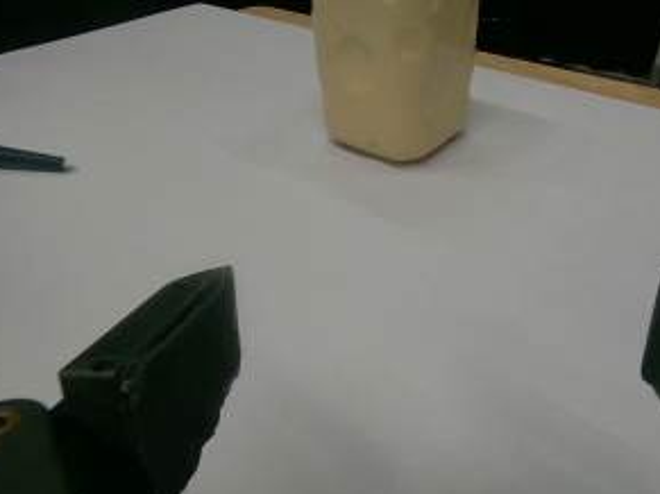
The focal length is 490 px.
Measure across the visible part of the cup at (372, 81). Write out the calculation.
Physical size: about 9.7 cm
Endpoints: (320, 81), (470, 81)
Size in pixels = 470 - 320 = 150 px
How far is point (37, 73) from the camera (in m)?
0.468
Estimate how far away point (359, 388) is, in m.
0.197
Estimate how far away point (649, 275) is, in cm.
24.4
